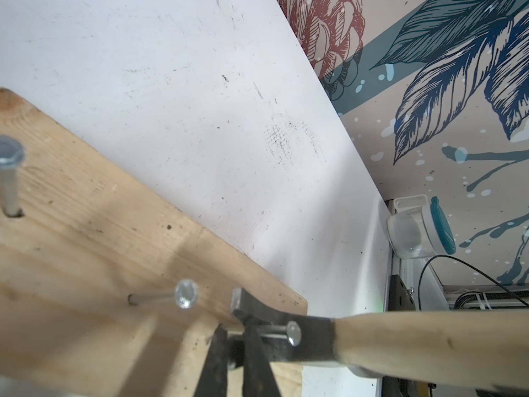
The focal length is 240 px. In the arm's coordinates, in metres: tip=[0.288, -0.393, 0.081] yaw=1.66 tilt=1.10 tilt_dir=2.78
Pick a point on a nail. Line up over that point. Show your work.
Nail: pixel (189, 293)
Where the gripper would land: (199, 336)
Gap right in the picture ≈ -0.032 m
Gap up in the picture ≈ 0.012 m
Picture right, in the arm's axes = (cos(yaw), sin(yaw)) = (cos(1.66), sin(1.66)) = (-0.089, 0.996)
Picture up, in the arm's axes = (-sin(yaw), cos(yaw)) = (-0.996, -0.089)
Move = gap right · picture right + gap up · picture up = -0.032 · (-0.089, 0.996) + 0.012 · (-0.996, -0.089) = (-0.009, -0.033) m
Target = tip + move = (0.288, -0.393) + (-0.009, -0.033) = (0.279, -0.426) m
Length of the move = √((-0.009)² + (-0.033)²) = 0.034 m
Lined up already (within 0.02 m)? 0.034 ≥ 0.02, so no
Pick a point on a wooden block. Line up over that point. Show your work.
Wooden block: pixel (11, 291)
Where the gripper would land: (199, 336)
Gap right in the picture ≈ -0.072 m
Gap up in the picture ≈ 0.013 m
Picture right, in the arm's axes = (cos(yaw), sin(yaw)) = (cos(1.66), sin(1.66)) = (-0.089, 0.996)
Picture up, in the arm's axes = (-sin(yaw), cos(yaw)) = (-0.996, -0.089)
Move = gap right · picture right + gap up · picture up = -0.072 · (-0.089, 0.996) + 0.013 · (-0.996, -0.089) = (-0.007, -0.073) m
Target = tip + move = (0.288, -0.393) + (-0.007, -0.073) = (0.281, -0.466) m
Length of the move = √((-0.007)² + (-0.073)²) = 0.073 m
Lined up already (within 0.02 m)? 0.073 ≥ 0.02, so no
